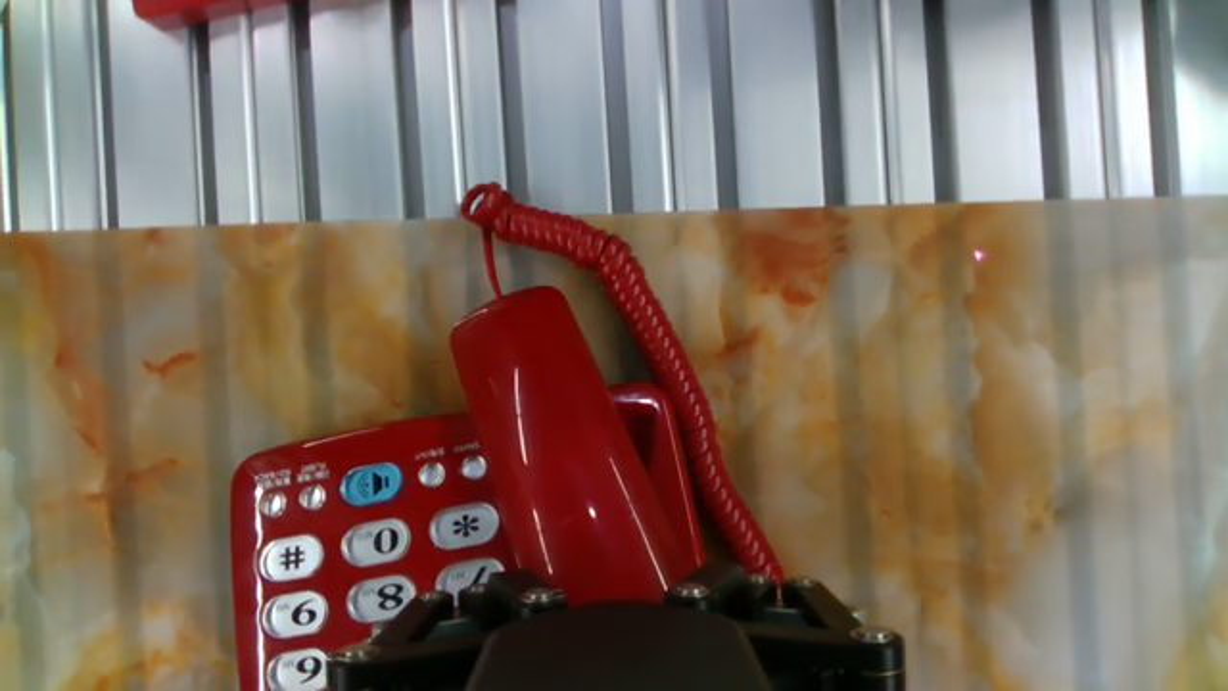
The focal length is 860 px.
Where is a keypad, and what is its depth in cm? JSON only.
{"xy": [367, 557], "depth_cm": 29.7}
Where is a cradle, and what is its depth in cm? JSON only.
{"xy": [647, 427], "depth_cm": 30.4}
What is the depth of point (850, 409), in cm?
32.6
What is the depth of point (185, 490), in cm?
33.6
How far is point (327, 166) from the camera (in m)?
0.338
